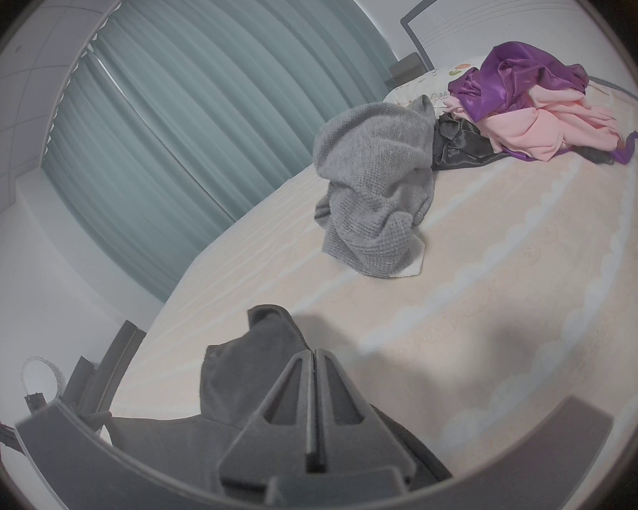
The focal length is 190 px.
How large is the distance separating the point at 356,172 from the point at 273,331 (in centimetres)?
14.5

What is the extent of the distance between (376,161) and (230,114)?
4.619 feet

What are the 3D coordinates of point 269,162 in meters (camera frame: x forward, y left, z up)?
(1.224, 0.351, 0.665)

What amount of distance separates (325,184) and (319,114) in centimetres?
98.7

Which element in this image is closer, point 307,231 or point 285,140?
point 307,231

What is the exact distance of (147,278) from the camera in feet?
5.353

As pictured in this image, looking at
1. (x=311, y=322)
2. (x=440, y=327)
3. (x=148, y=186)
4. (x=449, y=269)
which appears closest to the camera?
(x=440, y=327)

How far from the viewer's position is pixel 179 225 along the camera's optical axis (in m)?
1.382

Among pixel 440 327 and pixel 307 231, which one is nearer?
pixel 440 327

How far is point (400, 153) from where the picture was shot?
163 mm

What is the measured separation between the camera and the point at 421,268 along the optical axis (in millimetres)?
141

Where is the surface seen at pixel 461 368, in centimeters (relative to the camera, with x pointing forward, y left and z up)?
(7.9, -8.1, -6.2)

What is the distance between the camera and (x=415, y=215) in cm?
17.1

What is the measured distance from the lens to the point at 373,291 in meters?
0.154

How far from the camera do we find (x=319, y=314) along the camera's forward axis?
0.562ft

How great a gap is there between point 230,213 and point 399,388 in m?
1.548

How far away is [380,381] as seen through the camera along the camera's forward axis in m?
0.100

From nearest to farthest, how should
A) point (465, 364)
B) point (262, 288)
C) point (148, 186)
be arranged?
point (465, 364) → point (262, 288) → point (148, 186)

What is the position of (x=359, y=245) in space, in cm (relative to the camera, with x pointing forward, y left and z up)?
(13.8, -3.1, 0.7)

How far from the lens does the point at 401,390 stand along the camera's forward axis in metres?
0.089

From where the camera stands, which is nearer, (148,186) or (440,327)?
(440,327)

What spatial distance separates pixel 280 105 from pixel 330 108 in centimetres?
33.7

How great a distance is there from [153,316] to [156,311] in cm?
7.3
